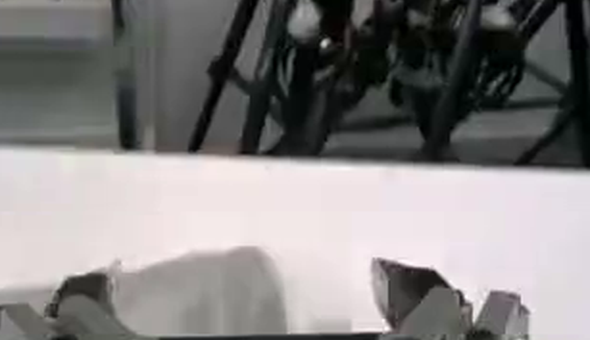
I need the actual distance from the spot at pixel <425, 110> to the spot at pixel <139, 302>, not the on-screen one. Roughly 78.1 centimetres
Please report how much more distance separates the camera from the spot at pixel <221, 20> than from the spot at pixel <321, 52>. Roughly 36.5 centimetres
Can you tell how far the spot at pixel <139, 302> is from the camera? Roughly 24.3 centimetres
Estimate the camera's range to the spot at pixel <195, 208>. Roughly 29.4 centimetres
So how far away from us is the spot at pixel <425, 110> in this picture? Roughly 96.9 centimetres
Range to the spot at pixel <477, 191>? Roughly 32.8 centimetres
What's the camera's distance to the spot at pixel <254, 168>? Roughly 32.4 centimetres
